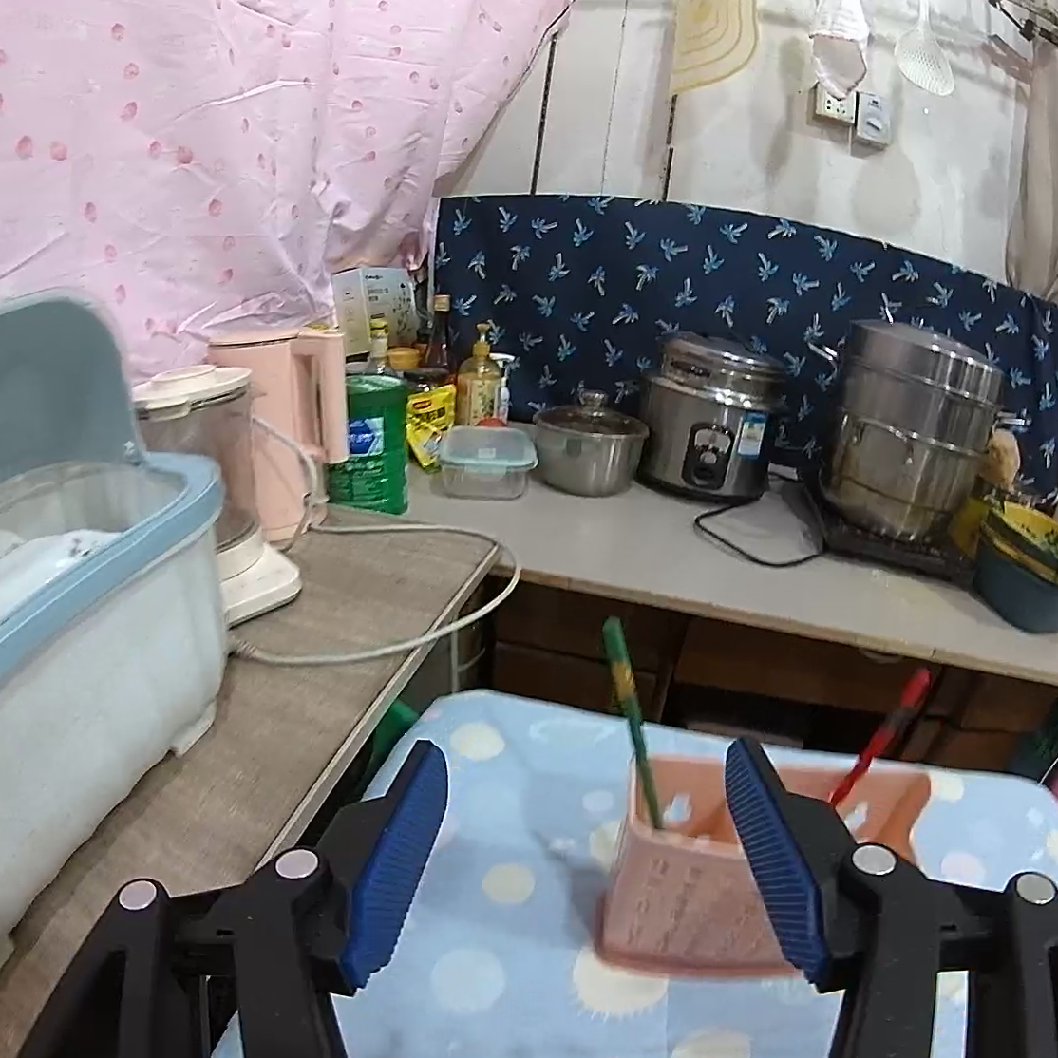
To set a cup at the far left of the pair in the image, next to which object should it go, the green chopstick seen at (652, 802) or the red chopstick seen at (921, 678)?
the green chopstick
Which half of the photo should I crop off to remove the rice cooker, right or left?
right
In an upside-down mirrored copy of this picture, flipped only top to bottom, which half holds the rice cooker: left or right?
right
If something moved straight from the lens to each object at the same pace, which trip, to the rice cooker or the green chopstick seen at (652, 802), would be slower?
the rice cooker
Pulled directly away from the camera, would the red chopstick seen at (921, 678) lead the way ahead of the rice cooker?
no
